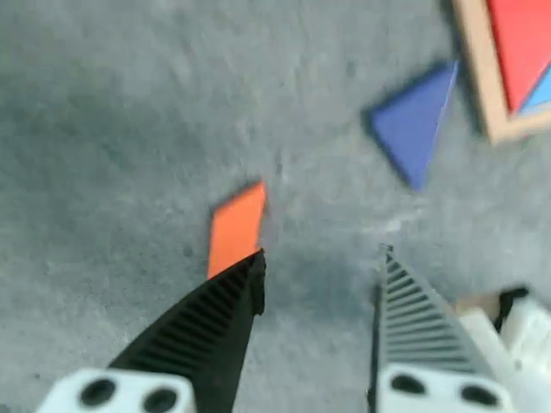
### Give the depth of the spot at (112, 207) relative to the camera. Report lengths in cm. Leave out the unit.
24.5

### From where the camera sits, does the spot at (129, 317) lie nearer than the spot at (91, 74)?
No.

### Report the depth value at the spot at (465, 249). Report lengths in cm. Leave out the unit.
22.5

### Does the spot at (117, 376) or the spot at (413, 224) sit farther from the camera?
spot at (413, 224)

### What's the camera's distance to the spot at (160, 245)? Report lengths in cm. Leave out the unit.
25.0

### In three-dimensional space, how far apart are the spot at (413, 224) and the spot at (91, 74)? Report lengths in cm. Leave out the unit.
20.1

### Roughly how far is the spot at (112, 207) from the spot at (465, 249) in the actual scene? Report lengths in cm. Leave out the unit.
21.3

